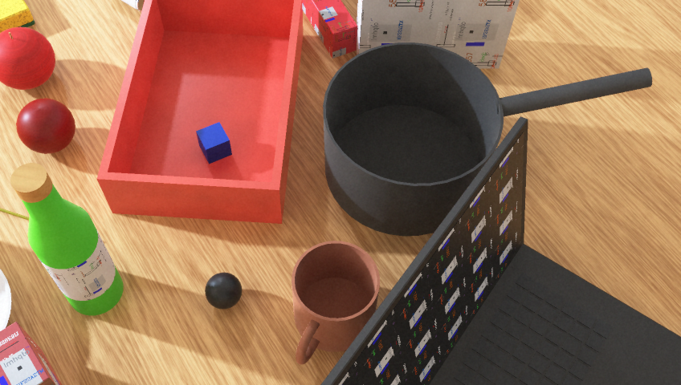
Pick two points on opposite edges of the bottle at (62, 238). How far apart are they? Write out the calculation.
Real size ≈ 5.8 cm
Endpoints: (37, 256), (90, 220)
Size in the image = √((90 - 37)² + (256 - 220)²) = 64 px
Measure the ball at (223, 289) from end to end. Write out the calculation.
Real size ≈ 3.8 cm
Endpoints: (223, 273), (223, 309)
Size in the image = 309 - 273 = 36 px
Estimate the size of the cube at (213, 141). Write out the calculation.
Real size ≈ 4.1 cm
Endpoints: (208, 127), (220, 158)
Size in the image = √((220 - 208)² + (158 - 127)²) = 33 px
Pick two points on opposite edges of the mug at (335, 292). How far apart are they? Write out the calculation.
Real size ≈ 11.7 cm
Endpoints: (333, 240), (339, 350)
Size in the image = √((339 - 333)² + (350 - 240)²) = 110 px
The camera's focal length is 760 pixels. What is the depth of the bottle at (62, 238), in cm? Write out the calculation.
Distance from the camera = focal length · real size / size in the image = 760 · 5.8 / 64 = 68.9 cm
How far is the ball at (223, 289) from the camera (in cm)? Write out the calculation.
Distance from the camera = focal length · real size / size in the image = 760 · 3.8 / 36 = 80.2 cm
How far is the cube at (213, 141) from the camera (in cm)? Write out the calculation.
Distance from the camera = focal length · real size / size in the image = 760 · 4.1 / 33 = 94.4 cm
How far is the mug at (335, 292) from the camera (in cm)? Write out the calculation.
Distance from the camera = focal length · real size / size in the image = 760 · 11.7 / 110 = 80.8 cm
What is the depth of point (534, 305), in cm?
83.5
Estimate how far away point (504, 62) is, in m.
1.04
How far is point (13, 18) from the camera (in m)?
1.02
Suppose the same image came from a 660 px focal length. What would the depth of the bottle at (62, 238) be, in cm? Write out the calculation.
Distance from the camera = focal length · real size / size in the image = 660 · 5.8 / 64 = 59.8 cm
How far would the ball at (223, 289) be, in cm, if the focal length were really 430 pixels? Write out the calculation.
Distance from the camera = focal length · real size / size in the image = 430 · 3.8 / 36 = 45.4 cm
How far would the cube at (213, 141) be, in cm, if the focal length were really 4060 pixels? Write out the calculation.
Distance from the camera = focal length · real size / size in the image = 4060 · 4.1 / 33 = 504.4 cm
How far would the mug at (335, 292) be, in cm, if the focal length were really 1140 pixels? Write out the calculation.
Distance from the camera = focal length · real size / size in the image = 1140 · 11.7 / 110 = 121.3 cm
